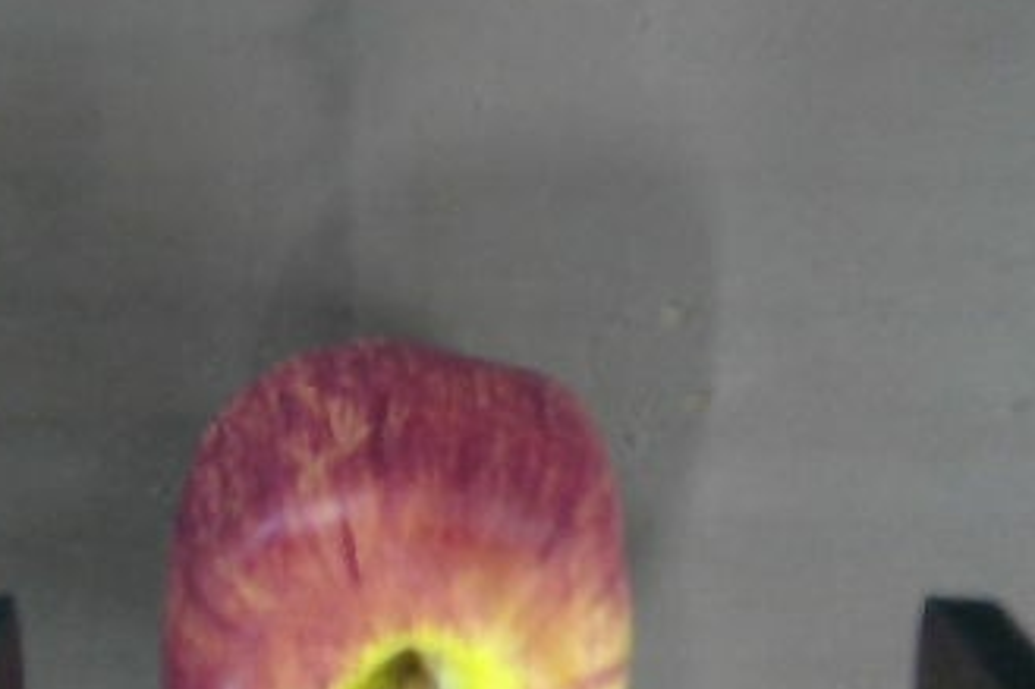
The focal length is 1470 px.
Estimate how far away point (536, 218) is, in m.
0.21
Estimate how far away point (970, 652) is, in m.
0.13
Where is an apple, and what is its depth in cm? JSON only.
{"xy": [394, 630], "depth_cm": 16.3}
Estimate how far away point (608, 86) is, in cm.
21.1
